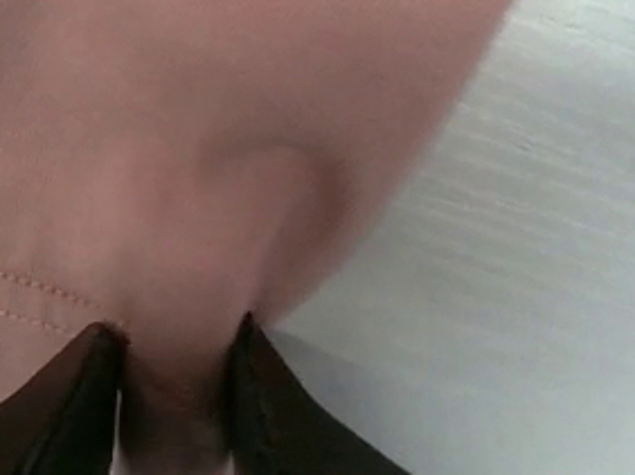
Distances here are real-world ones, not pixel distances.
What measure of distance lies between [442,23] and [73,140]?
0.06m

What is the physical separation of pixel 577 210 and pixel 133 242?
6.7 cm

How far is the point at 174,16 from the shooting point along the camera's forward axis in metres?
0.12

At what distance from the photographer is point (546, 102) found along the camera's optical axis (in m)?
0.13

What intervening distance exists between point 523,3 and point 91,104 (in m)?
0.07

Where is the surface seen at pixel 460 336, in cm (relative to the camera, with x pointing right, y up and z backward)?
(2.2, -1.6, -14.4)

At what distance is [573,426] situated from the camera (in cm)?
14.6

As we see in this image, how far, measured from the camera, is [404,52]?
0.418 ft

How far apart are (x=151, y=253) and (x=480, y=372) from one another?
2.21 inches

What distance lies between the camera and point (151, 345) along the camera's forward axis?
0.14 meters

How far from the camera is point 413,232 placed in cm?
14.0

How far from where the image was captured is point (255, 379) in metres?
0.12

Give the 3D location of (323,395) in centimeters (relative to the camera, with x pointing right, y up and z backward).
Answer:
(0.1, -2.7, -15.0)

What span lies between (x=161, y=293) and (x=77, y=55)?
39mm

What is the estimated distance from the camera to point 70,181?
136 millimetres

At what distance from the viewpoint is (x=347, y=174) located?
13.5 cm

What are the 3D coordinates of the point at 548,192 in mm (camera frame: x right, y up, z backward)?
(34, 7, -136)
